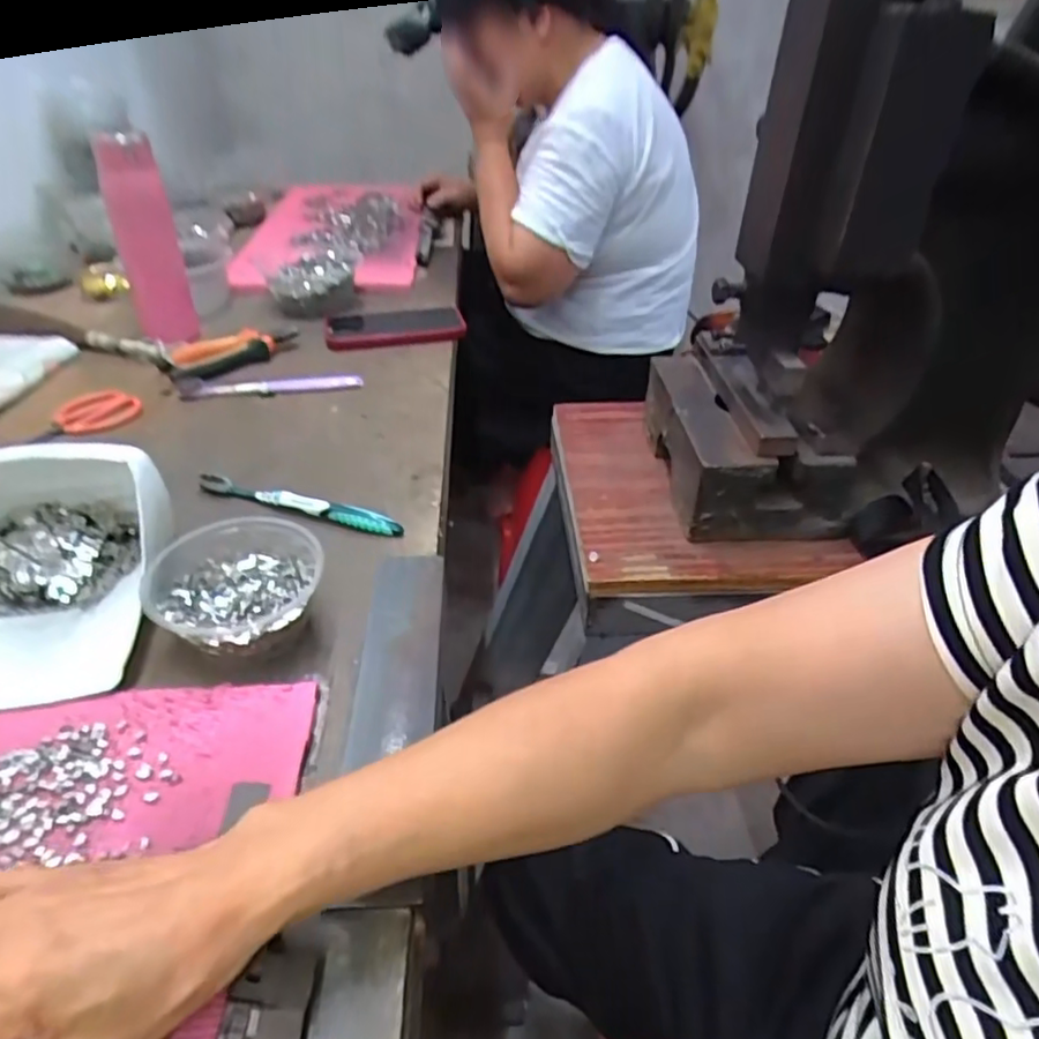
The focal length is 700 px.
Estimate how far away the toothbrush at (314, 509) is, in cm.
56.9
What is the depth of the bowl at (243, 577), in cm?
45.6
